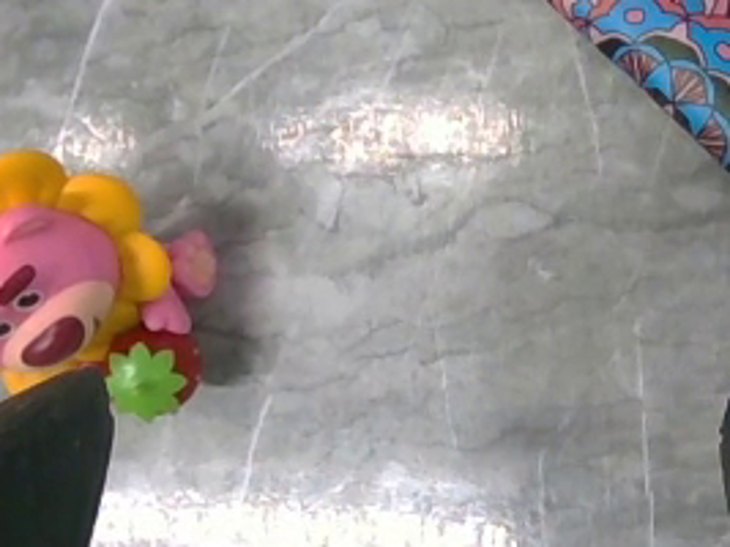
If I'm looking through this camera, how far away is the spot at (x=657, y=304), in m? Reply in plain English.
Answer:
Relative to the camera, the spot at (x=657, y=304) sits at a depth of 0.222 m.
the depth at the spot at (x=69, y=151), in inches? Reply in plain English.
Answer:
The spot at (x=69, y=151) sits 10.7 in from the camera.
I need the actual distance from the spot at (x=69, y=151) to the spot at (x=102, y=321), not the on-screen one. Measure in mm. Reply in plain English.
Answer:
A straight line from the spot at (x=69, y=151) to the spot at (x=102, y=321) would be 61 mm long.
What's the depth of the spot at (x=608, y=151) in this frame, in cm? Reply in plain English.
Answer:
Looking through the camera, the spot at (x=608, y=151) is about 22.5 cm away.
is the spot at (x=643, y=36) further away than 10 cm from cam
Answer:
Yes.
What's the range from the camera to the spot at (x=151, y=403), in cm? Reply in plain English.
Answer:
Measured from the camera, the spot at (x=151, y=403) is 23.4 cm away.
